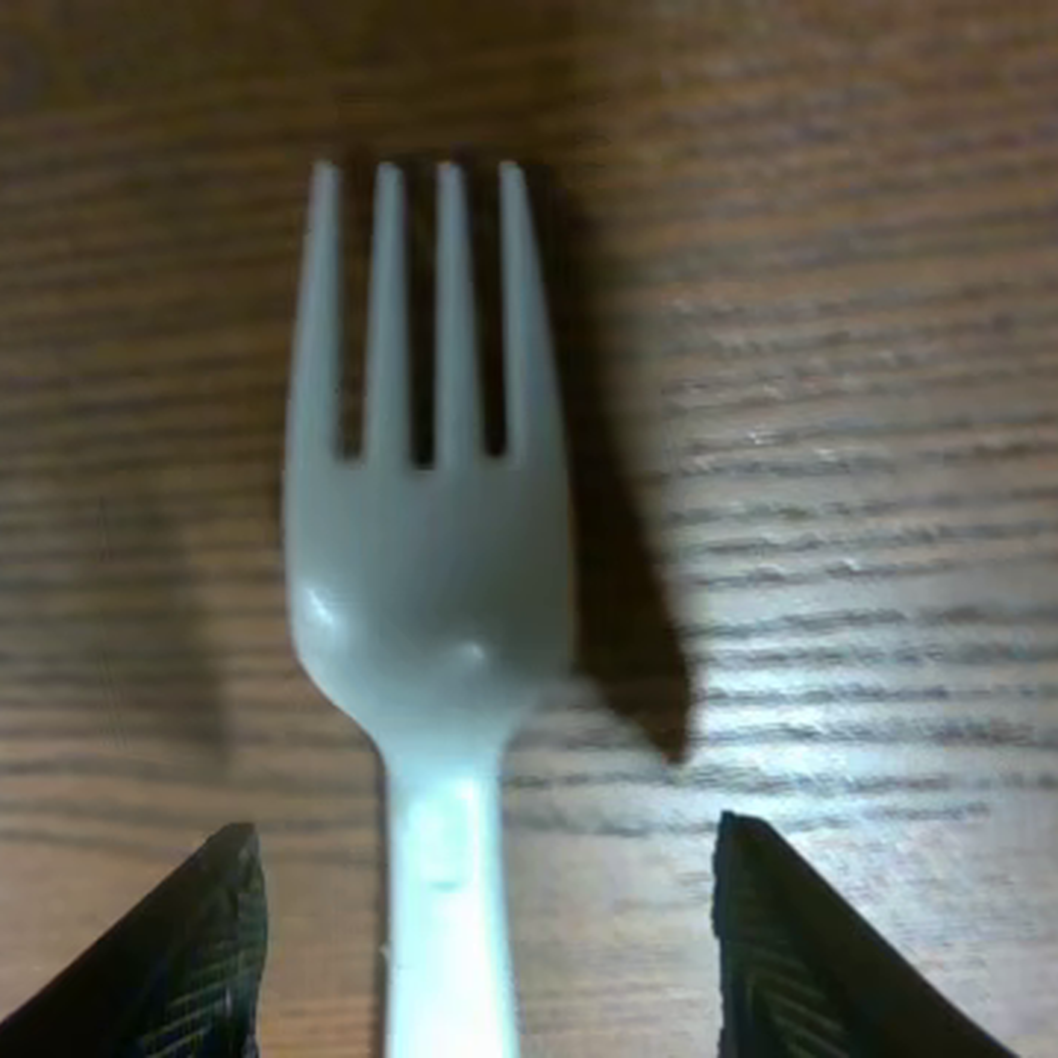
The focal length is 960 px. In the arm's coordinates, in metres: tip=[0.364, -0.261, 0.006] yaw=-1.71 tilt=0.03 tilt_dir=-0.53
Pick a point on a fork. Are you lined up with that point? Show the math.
Fork: pixel (424, 545)
Spot straight below the gripper: (462, 801)
Offset right in the picture ~ -0.004 m
Offset up in the picture ~ 0.034 m
Picture right, in the arm's axes = (cos(yaw), sin(yaw)) = (cos(-1.71), sin(-1.71)) = (-0.139, -0.990)
Picture up, in the arm's axes = (-sin(yaw), cos(yaw)) = (0.990, -0.139)
Move = offset right * picture right + offset up * picture up = -0.004 * (-0.139, -0.990) + 0.034 * (0.990, -0.139) = (0.034, -0.001) m
Target = tip + move = (0.364, -0.261) + (0.034, -0.001) = (0.398, -0.262) m
Distance to move = sqrt(0.034**2 + (-0.001)**2) = 0.034 m
Lined up (within 0.02 m)? 0.034 >= 0.02, so no
